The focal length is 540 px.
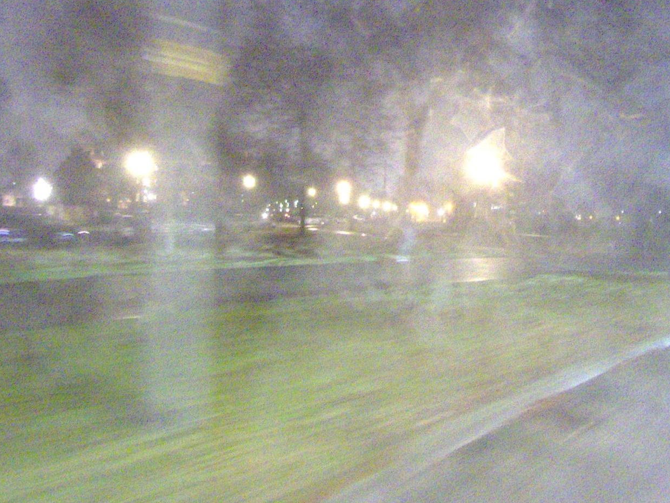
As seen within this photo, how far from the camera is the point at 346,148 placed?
26.3 metres

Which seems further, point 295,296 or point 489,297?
point 489,297

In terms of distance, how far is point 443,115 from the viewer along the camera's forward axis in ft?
24.5

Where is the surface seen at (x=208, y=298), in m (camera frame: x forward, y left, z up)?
(8.67, 2.02, -0.72)

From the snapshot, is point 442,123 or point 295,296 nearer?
point 442,123

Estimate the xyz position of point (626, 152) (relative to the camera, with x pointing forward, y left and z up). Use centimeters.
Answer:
(5862, -3183, 1045)

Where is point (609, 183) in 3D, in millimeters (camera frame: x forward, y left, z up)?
(58258, -29714, 7125)

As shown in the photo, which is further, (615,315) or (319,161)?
(319,161)

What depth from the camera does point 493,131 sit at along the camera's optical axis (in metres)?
21.0

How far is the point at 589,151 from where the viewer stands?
196ft

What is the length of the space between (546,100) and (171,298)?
14.2m

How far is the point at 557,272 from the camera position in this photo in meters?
13.7

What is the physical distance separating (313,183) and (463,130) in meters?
19.5

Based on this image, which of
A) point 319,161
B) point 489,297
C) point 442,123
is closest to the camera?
point 442,123

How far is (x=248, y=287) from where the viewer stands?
987cm

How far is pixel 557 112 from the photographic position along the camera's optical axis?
57.4 ft

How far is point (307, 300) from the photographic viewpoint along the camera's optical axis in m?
8.60

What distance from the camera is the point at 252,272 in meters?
11.7

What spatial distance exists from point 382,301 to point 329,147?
54.2 feet

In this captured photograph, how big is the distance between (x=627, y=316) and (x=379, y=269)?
6102mm

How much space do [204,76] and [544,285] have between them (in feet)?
32.4

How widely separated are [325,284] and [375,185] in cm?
1698

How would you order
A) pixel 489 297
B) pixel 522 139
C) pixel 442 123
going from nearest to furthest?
pixel 442 123, pixel 489 297, pixel 522 139
